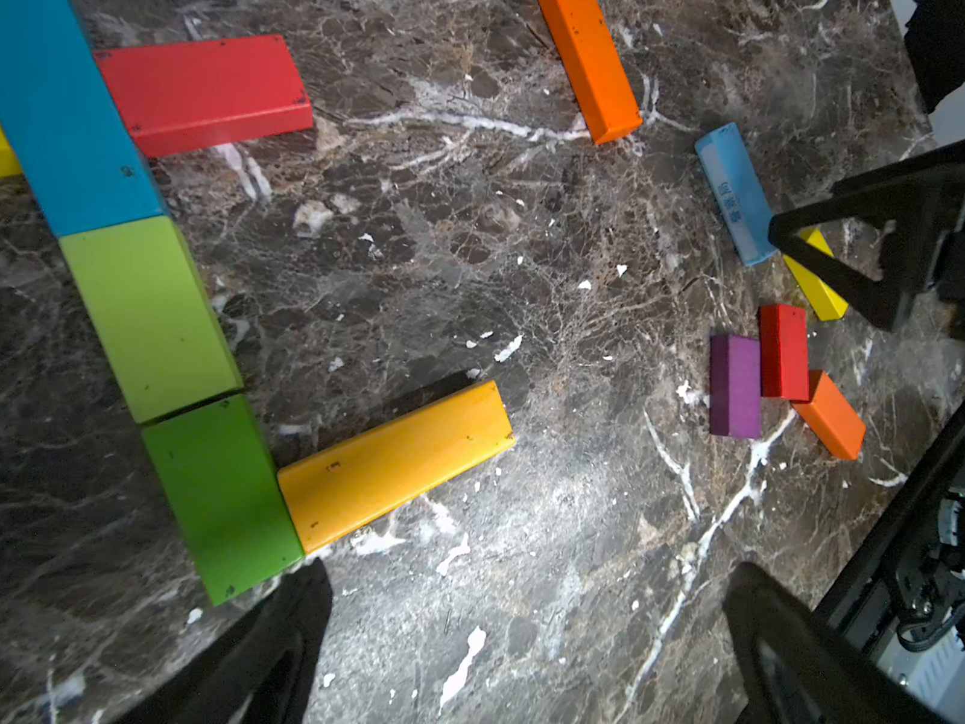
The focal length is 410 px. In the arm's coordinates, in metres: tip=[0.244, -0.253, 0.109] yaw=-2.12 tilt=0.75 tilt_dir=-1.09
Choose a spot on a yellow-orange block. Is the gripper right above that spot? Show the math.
Yellow-orange block: pixel (375, 471)
Going straight down, the gripper lands at: (429, 505)
Gap right in the image ≈ -0.025 m
Gap up in the image ≈ 0.016 m
Image right, in the arm's axes = (cos(yaw), sin(yaw)) = (cos(-2.12), sin(-2.12)) = (-0.522, -0.853)
Image up, in the arm's axes = (-sin(yaw), cos(yaw)) = (0.853, -0.522)
Move = gap right × image right + gap up × image up = -0.025 × (-0.522, -0.853) + 0.016 × (0.853, -0.522) = (0.027, 0.013) m
New position = tip + move = (0.244, -0.253) + (0.027, 0.013) = (0.271, -0.240) m
Distance to move = √(0.027² + 0.013²) = 0.030 m
Lined up (within 0.02 m)? 0.030 ≥ 0.02, so no
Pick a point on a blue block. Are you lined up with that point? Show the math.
Blue block: pixel (725, 159)
Going straight down, the gripper lands at: (429, 505)
Gap right in the image ≈ 0.183 m
Gap up in the image ≈ 0.189 m
Image right, in the arm's axes = (cos(yaw), sin(yaw)) = (cos(-2.12), sin(-2.12)) = (-0.522, -0.853)
Image up, in the arm's axes = (-sin(yaw), cos(yaw)) = (0.853, -0.522)
Move = gap right × image right + gap up × image up = 0.183 × (-0.522, -0.853) + 0.189 × (0.853, -0.522) = (0.066, -0.255) m
New position = tip + move = (0.244, -0.253) + (0.066, -0.255) = (0.310, -0.508) m
Distance to move = √(0.066² + (-0.255)²) = 0.263 m
Lined up (within 0.02 m)? 0.263 ≥ 0.02, so no
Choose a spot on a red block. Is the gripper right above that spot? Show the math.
Red block: pixel (202, 94)
Going straight down, the gripper lands at: (429, 505)
Gap right in the image ≈ -0.091 m
Gap up in the image ≈ 0.145 m
Image right, in the arm's axes = (cos(yaw), sin(yaw)) = (cos(-2.12), sin(-2.12)) = (-0.522, -0.853)
Image up, in the arm's axes = (-sin(yaw), cos(yaw)) = (0.853, -0.522)
Move = gap right × image right + gap up × image up = -0.091 × (-0.522, -0.853) + 0.145 × (0.853, -0.522) = (0.171, 0.002) m
New position = tip + move = (0.244, -0.253) + (0.171, 0.002) = (0.415, -0.251) m
Distance to move = √(0.171² + 0.002²) = 0.171 m
Lined up (within 0.02 m)? 0.171 ≥ 0.02, so no
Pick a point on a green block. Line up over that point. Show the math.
Green block: pixel (206, 446)
Going straight down, the gripper lands at: (429, 505)
Gap right in the image ≈ -0.080 m
Gap up in the image ≈ 0.027 m
Image right, in the arm's axes = (cos(yaw), sin(yaw)) = (cos(-2.12), sin(-2.12)) = (-0.522, -0.853)
Image up, in the arm's axes = (-sin(yaw), cos(yaw)) = (0.853, -0.522)
Move = gap right × image right + gap up × image up = -0.080 × (-0.522, -0.853) + 0.027 × (0.853, -0.522) = (0.065, 0.054) m
New position = tip + move = (0.244, -0.253) + (0.065, 0.054) = (0.309, -0.199) m
Distance to move = √(0.065² + 0.054²) = 0.085 m
Lined up before moving (within 0.02 m)? 0.085 ≥ 0.02, so no
